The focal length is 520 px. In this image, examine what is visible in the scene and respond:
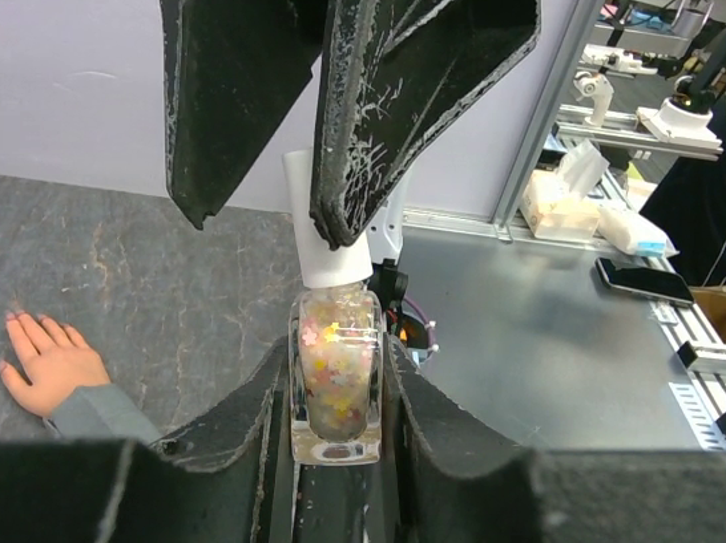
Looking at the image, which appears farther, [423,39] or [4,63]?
[4,63]

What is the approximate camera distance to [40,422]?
0.51 m

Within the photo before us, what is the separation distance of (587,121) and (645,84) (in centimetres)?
21.1

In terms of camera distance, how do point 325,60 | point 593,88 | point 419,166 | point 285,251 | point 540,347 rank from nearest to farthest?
1. point 325,60
2. point 540,347
3. point 285,251
4. point 419,166
5. point 593,88

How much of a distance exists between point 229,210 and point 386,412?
75.4 cm

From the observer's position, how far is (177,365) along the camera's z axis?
589 mm

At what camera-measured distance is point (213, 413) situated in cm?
9.5

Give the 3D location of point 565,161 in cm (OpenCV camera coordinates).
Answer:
(34.9, -19.0, 91.0)

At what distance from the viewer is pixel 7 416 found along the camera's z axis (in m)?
0.51

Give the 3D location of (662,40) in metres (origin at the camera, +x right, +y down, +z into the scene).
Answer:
(0.489, -0.377, 0.863)

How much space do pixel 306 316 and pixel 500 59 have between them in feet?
0.26

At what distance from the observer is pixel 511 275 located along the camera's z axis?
32.09 inches

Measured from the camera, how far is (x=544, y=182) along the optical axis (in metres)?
0.90

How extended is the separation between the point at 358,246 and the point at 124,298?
615 millimetres

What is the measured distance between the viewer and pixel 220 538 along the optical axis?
5.9 cm

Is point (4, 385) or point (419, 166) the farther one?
point (419, 166)

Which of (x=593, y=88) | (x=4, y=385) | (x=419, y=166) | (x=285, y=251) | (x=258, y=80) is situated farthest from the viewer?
(x=593, y=88)

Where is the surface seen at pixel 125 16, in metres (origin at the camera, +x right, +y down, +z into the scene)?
(-0.328, -0.353, 0.710)

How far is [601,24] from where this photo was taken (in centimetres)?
83.8

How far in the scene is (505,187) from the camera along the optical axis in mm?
879

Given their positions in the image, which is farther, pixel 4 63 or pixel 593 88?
pixel 593 88

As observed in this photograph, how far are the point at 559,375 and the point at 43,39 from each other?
84.6 centimetres

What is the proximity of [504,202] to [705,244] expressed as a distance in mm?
906
